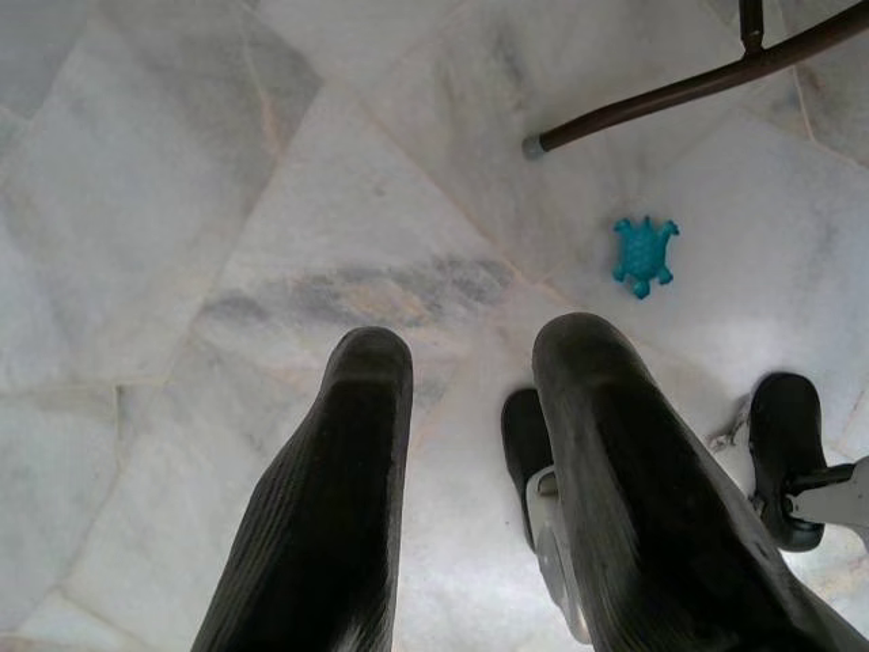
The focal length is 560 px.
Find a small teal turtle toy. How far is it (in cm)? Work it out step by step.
Pixel: (642, 253)
Edges: (644, 296), (646, 218)
Size in pixels = √((646 − 644)² + (296 − 218)²) = 78 px
Real size ≈ 8.6 cm
Distance = focal length × real size / size in pixels = 560 × 8.6 / 78 = 61.7 cm
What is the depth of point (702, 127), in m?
0.608
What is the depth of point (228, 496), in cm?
65.2
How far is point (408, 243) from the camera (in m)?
0.636
